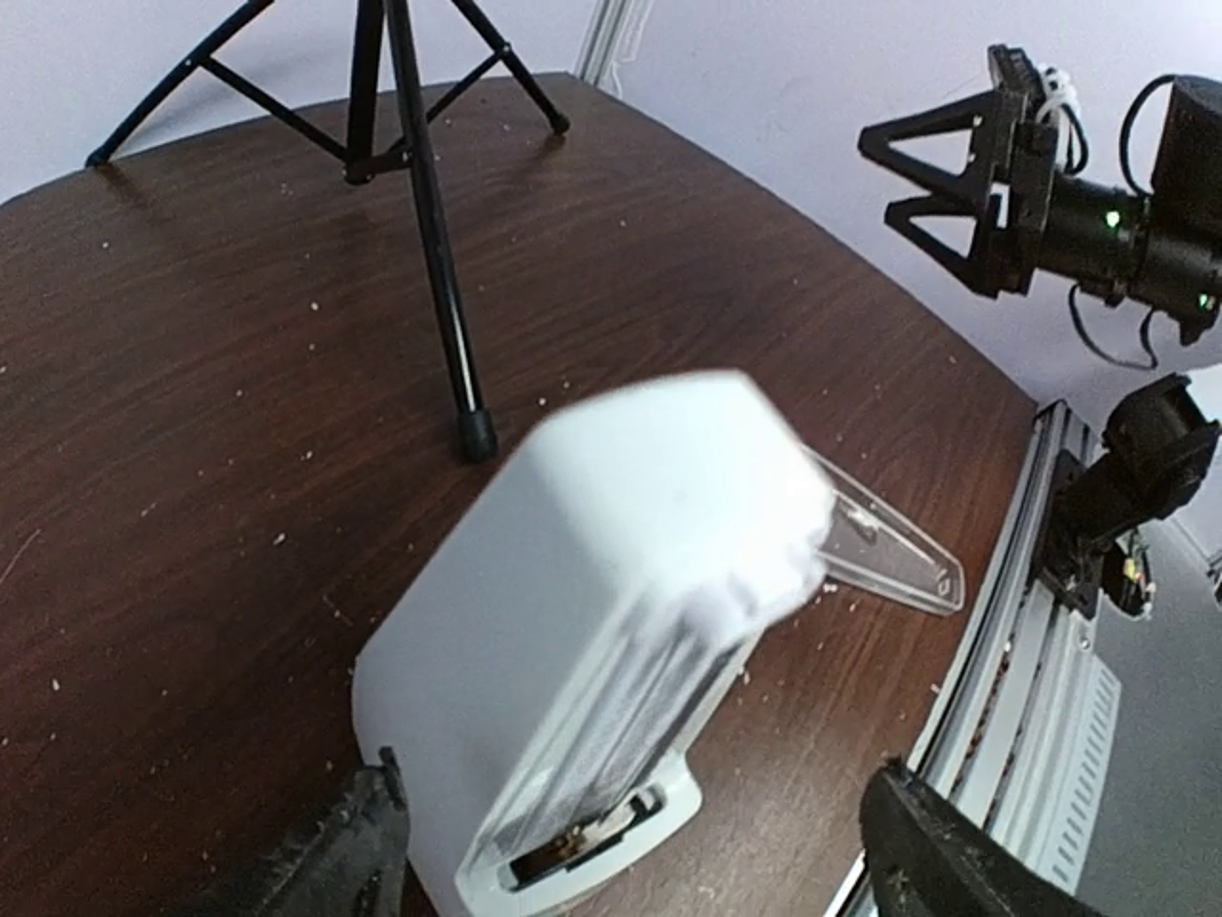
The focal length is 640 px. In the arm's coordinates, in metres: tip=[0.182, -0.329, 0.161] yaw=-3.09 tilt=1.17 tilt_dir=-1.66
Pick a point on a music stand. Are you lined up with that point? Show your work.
Music stand: pixel (409, 151)
Going straight down, the gripper lands at: (537, 860)
Offset right in the image ≈ -0.108 m
Offset up in the image ≈ 0.284 m
Image right, in the arm's axes = (cos(yaw), sin(yaw)) = (cos(-3.09), sin(-3.09)) = (-0.999, -0.052)
Image up, in the arm's axes = (-sin(yaw), cos(yaw)) = (0.052, -0.999)
Move = offset right × image right + offset up × image up = -0.108 × (-0.999, -0.052) + 0.284 × (0.052, -0.999) = (0.123, -0.278) m
Goal = tip + move = (0.182, -0.329) + (0.123, -0.278) = (0.305, -0.607) m
Distance to move = √(0.123² + (-0.278)²) = 0.304 m
Lined up (within 0.02 m)? 0.304 ≥ 0.02, so no
